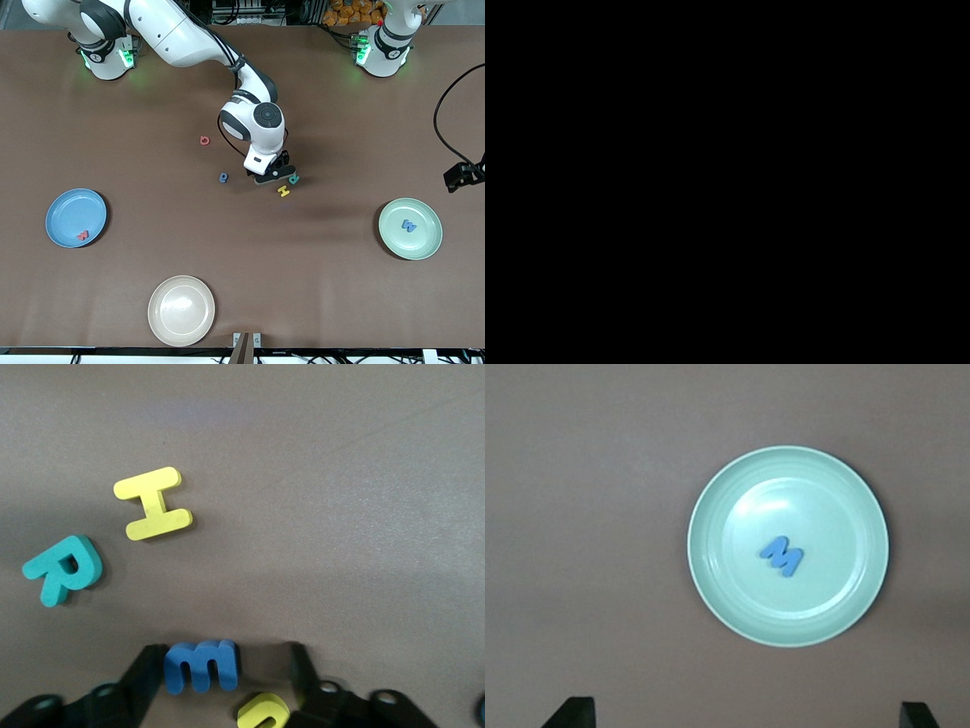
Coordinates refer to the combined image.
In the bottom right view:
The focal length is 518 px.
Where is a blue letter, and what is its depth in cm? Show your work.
Location: (781, 555)
Edges: (768, 542), (797, 567)
Size in the image = √((797 - 768)² + (567 - 542)²) = 38 px
Real size ≈ 3.8 cm
Distance = focal length × real size / size in the image = 518 × 3.8 / 38 = 51.8 cm
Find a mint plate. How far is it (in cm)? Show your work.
Location: (736, 593)
Edges: (742, 456), (833, 637)
Size in the image = √((833 - 742)² + (637 - 456)²) = 203 px
Real size ≈ 20.1 cm
Distance = focal length × real size / size in the image = 518 × 20.1 / 203 = 51.3 cm
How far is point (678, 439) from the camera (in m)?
0.542
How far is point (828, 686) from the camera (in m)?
0.540
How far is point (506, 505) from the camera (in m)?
0.572
